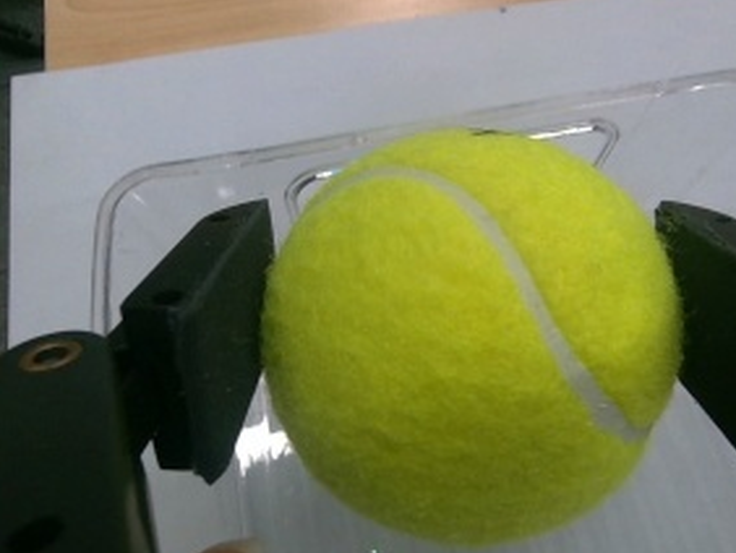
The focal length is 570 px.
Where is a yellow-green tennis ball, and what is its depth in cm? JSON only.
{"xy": [473, 303], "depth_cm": 7.7}
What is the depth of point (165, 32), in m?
0.264
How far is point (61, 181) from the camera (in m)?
0.207
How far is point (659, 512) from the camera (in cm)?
16.3
